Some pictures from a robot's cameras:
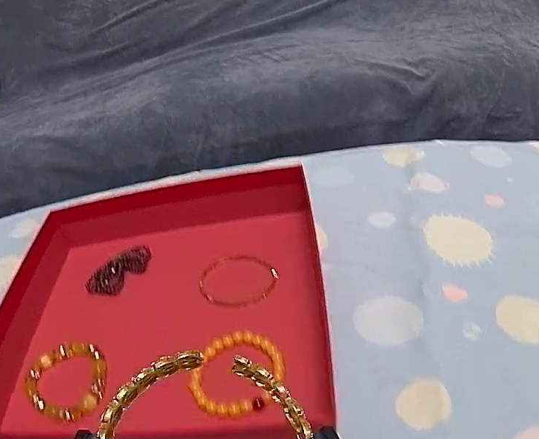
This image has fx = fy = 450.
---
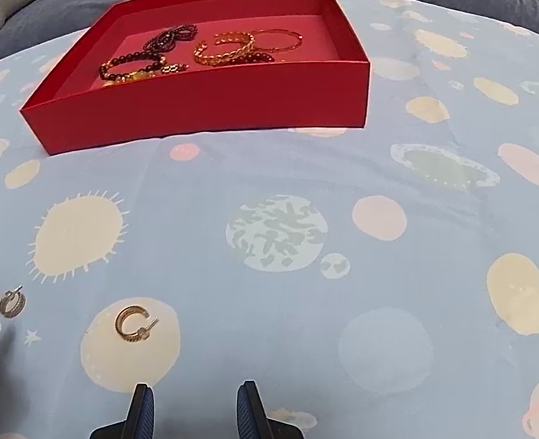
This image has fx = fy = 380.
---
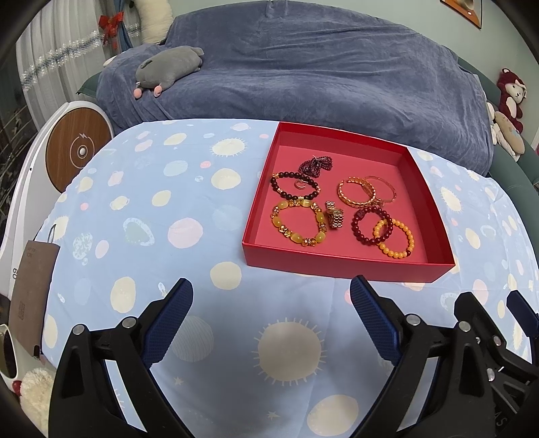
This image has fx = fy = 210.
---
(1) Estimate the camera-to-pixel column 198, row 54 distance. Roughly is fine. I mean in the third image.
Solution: 887 millimeters
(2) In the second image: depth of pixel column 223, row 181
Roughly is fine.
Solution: 221 millimeters
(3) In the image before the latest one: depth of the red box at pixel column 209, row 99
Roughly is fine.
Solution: 234 millimeters
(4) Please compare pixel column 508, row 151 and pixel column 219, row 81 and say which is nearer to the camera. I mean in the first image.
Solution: pixel column 508, row 151
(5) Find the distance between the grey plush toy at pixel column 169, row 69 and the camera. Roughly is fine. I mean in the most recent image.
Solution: 744 millimeters
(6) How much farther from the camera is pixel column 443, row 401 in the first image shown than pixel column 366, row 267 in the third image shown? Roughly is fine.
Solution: 58 millimeters
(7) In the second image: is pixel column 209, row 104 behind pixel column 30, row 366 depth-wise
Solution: yes
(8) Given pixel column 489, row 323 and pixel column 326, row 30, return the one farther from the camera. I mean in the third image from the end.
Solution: pixel column 326, row 30
